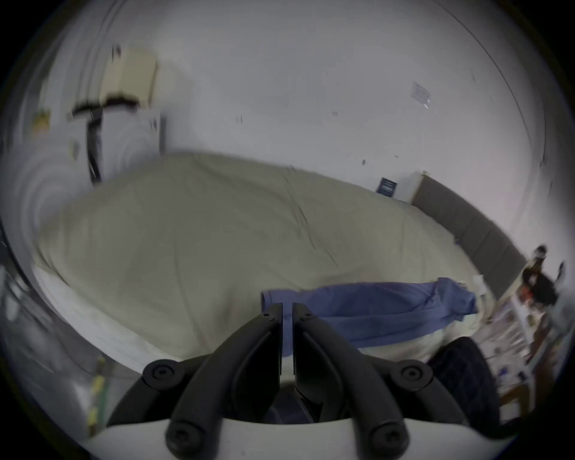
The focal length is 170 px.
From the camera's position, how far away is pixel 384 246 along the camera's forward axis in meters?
0.503

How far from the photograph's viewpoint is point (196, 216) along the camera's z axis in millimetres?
367

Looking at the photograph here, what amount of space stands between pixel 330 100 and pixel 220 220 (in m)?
1.126

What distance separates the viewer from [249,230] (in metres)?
0.382

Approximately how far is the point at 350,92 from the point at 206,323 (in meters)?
1.406

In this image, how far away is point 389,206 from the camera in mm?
925

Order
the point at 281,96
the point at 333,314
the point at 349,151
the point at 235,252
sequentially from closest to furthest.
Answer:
the point at 333,314 → the point at 235,252 → the point at 281,96 → the point at 349,151

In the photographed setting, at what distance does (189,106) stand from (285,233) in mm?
1272

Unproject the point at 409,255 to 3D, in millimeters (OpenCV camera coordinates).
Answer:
(440, 91, 512)

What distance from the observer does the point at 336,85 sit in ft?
2.812

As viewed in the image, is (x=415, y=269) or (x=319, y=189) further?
(x=319, y=189)

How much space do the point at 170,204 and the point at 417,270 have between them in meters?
0.775

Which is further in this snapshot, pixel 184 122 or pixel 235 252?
pixel 184 122

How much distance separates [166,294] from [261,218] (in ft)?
0.936

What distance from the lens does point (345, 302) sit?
288 mm

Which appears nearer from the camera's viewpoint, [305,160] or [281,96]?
[281,96]

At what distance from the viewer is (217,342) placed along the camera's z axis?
18.3 centimetres

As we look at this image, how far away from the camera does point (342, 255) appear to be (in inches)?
16.06

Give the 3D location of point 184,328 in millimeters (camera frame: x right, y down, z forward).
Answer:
(-141, 134, 180)

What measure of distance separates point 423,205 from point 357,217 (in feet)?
3.285

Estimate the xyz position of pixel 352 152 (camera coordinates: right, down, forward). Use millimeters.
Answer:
(492, -592, 1144)

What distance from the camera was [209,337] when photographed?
18.4 cm

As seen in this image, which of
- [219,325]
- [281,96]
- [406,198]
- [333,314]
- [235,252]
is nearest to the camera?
[219,325]
